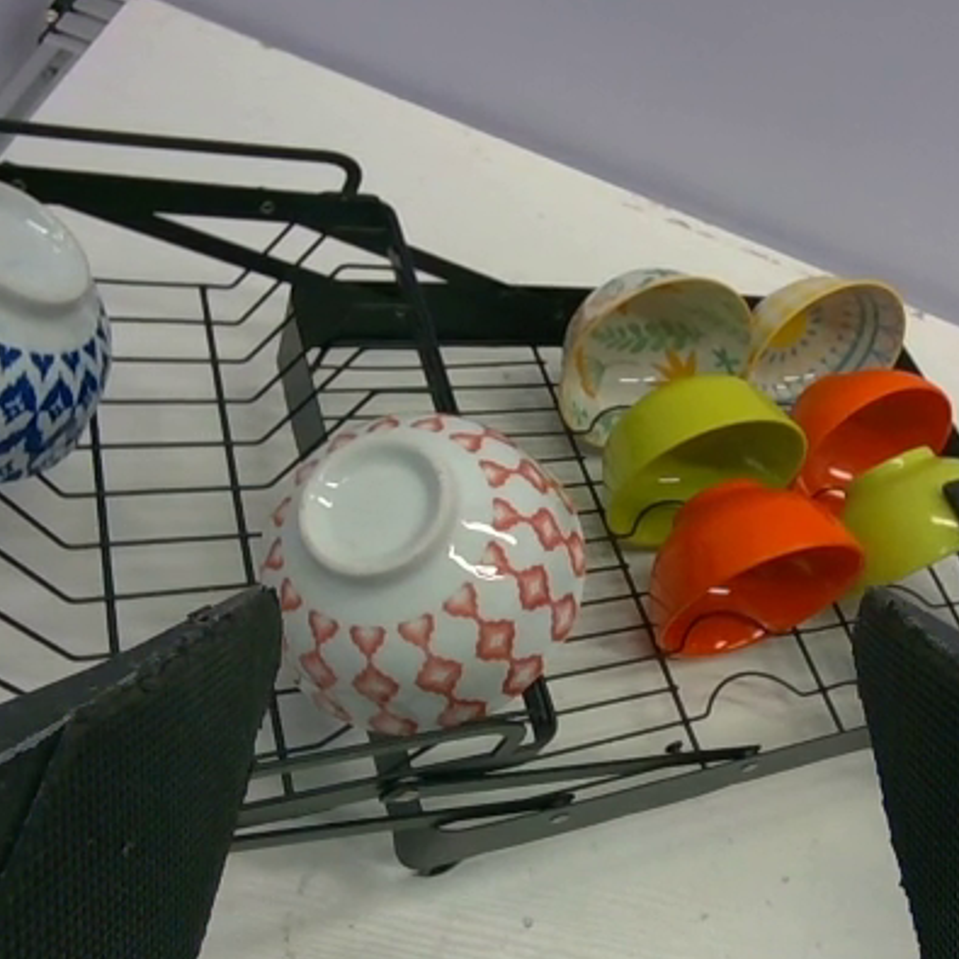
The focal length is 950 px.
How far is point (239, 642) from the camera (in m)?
0.137
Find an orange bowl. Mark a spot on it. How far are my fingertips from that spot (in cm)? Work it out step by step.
Where the fingertips would meet: pixel (555, 652), depth ≈ 14.8 cm
Orange bowl: pixel (756, 559), depth ≈ 42.2 cm
Ahead = object depth - fingertip depth = 42.2 - 14.8 = 27.4 cm
Right of the fingertips ≈ 7.4 cm
Down from the fingertips ≈ 0.4 cm
Straight-line distance = √(ahead² + right² + down²) = √(27.4² + 7.4² + 0.4²) = 28.4 cm
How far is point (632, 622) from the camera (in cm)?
49.3
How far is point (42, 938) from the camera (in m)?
0.091
